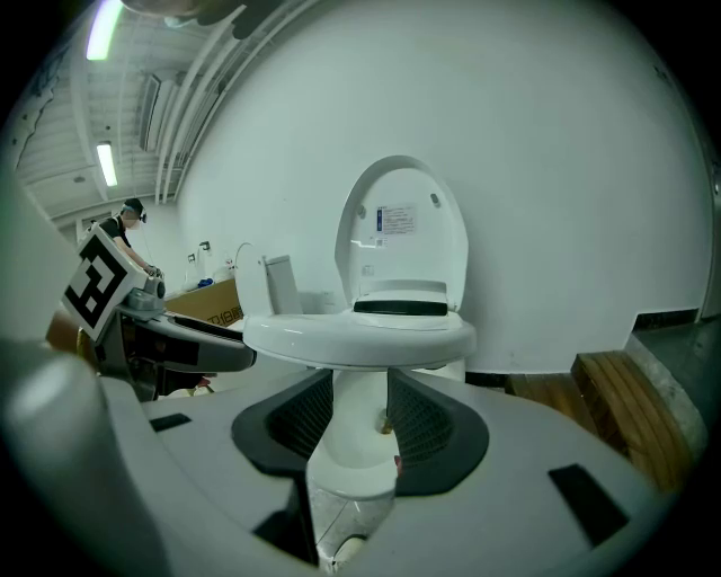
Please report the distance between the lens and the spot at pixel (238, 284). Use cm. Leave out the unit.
84.8
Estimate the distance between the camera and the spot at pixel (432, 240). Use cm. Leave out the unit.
51.2
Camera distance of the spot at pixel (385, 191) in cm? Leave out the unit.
56.7
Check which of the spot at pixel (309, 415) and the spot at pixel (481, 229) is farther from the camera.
spot at pixel (481, 229)
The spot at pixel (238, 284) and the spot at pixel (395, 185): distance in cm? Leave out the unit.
93.8
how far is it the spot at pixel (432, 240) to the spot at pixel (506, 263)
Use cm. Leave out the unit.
30.2
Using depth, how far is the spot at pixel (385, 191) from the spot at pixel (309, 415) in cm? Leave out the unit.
65.6
